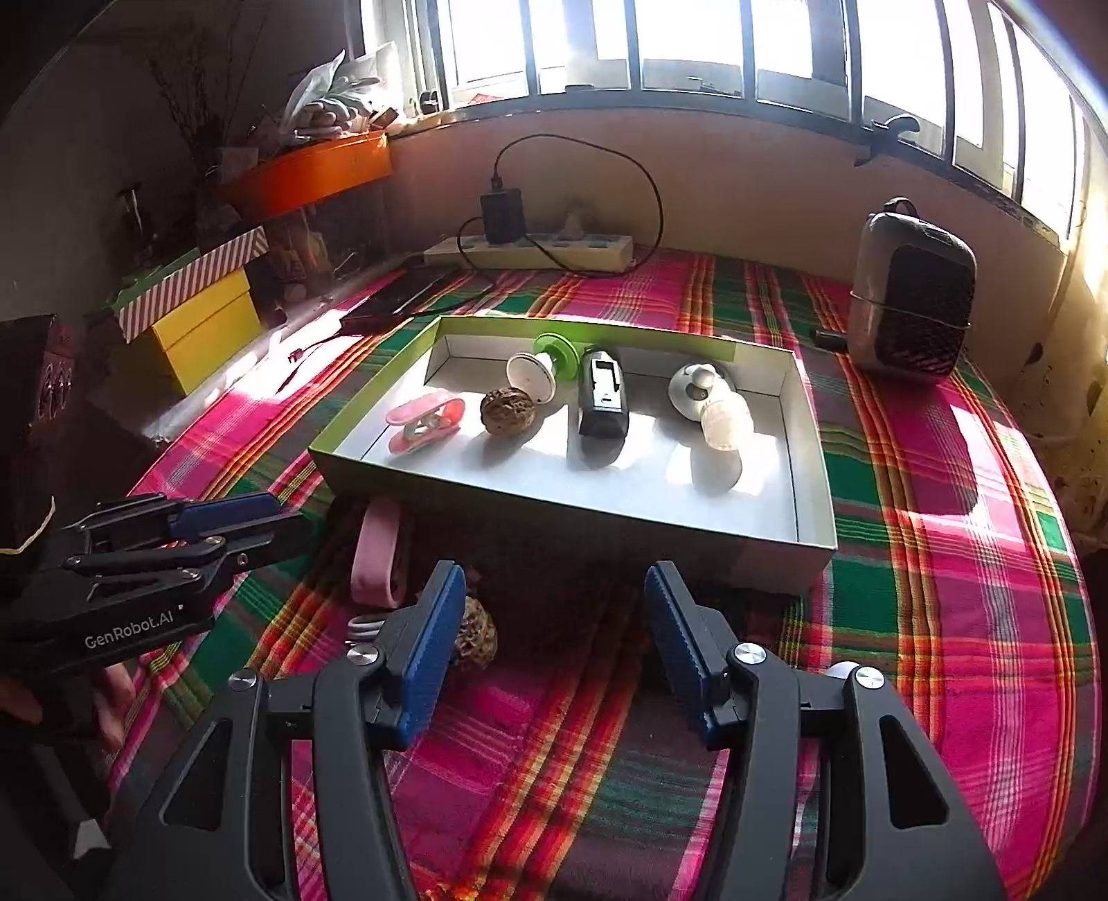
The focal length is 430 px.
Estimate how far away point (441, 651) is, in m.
0.09
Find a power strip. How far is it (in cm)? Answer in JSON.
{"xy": [597, 251], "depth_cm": 41.8}
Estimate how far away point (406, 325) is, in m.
0.37
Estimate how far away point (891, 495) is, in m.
0.18
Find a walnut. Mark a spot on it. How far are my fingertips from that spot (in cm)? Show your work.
Where the fingertips would meet: pixel (554, 582), depth ~ 12.9 cm
Walnut: pixel (505, 408), depth ~ 22.4 cm
Forward = object depth - fingertip depth = 22.4 - 12.9 = 9.5 cm
Right of the fingertips ~ -2.5 cm
Down from the fingertips ~ -6.6 cm
Total distance = sqrt(forward**2 + right**2 + down**2) = sqrt(9.5**2 + (-2.5)**2 + (-6.6)**2) = 11.8 cm
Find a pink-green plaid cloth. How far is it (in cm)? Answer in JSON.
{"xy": [555, 774], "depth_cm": 11.7}
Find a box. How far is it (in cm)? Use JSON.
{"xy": [659, 495], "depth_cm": 20.0}
